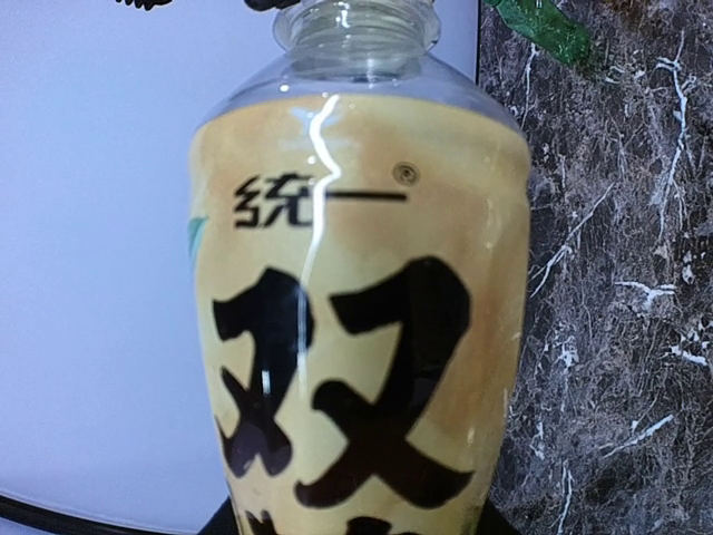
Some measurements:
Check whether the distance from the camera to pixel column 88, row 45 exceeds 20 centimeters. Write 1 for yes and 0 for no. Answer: 1
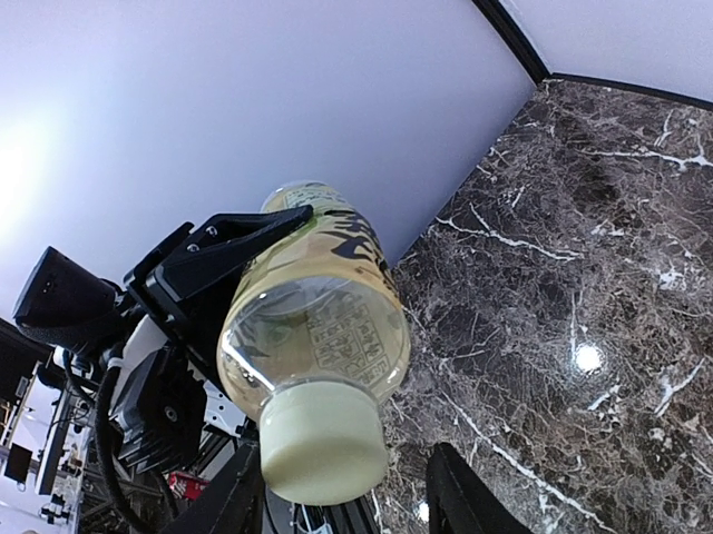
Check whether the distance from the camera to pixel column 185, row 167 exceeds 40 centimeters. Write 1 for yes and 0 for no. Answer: 1
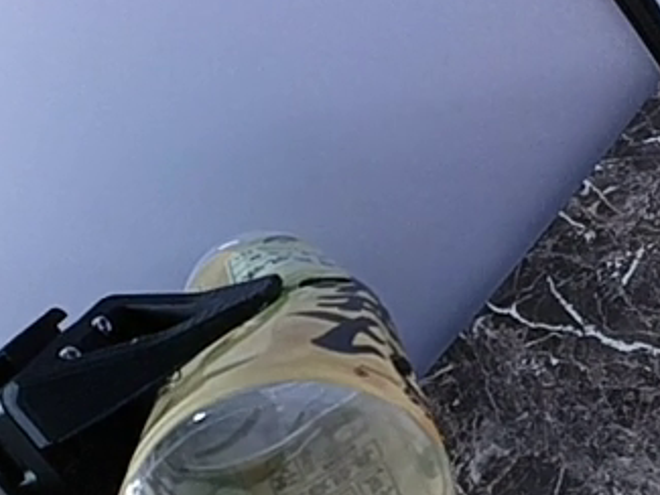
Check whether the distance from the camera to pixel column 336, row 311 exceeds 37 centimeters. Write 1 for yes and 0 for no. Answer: 0
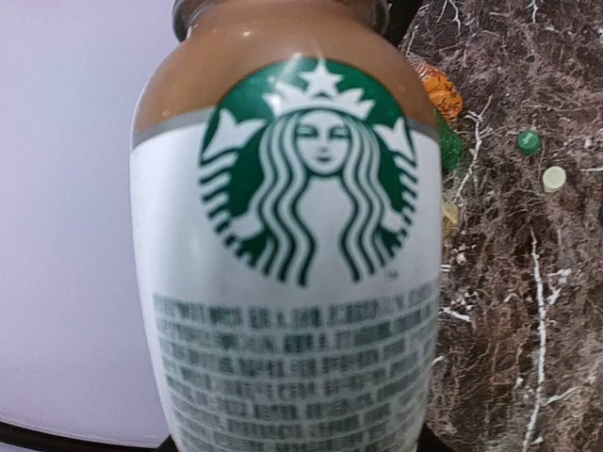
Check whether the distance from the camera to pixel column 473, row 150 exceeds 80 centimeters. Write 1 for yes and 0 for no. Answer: 0
